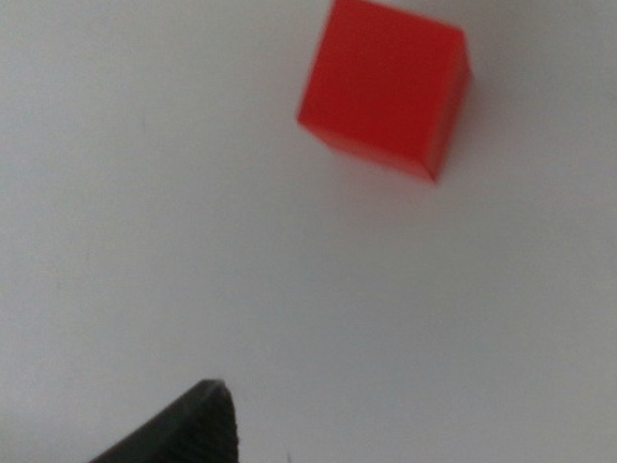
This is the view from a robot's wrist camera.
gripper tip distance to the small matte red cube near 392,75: 150 mm
